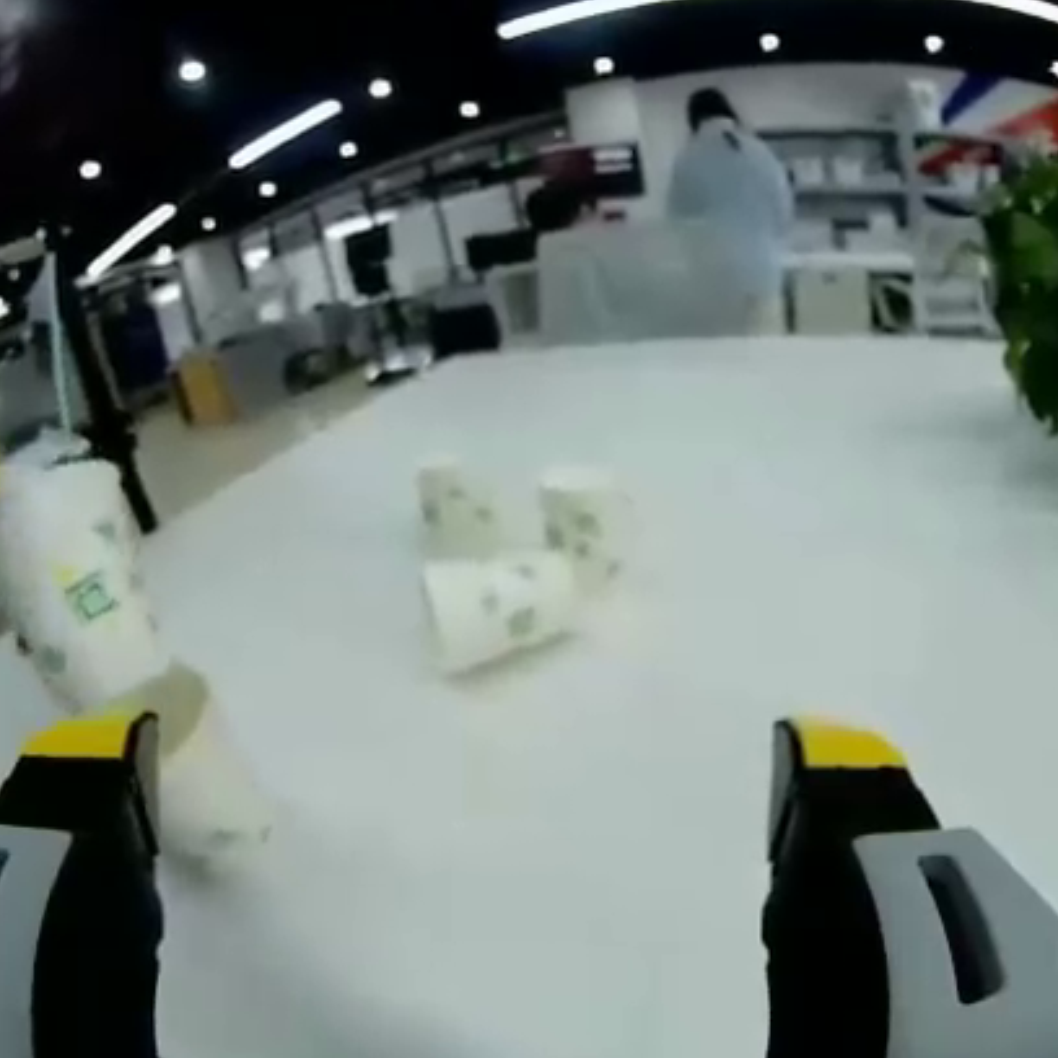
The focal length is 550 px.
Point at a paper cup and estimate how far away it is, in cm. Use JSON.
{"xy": [496, 608], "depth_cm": 29.2}
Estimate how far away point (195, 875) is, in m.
0.199
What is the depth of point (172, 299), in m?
5.046
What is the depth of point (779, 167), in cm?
174.6
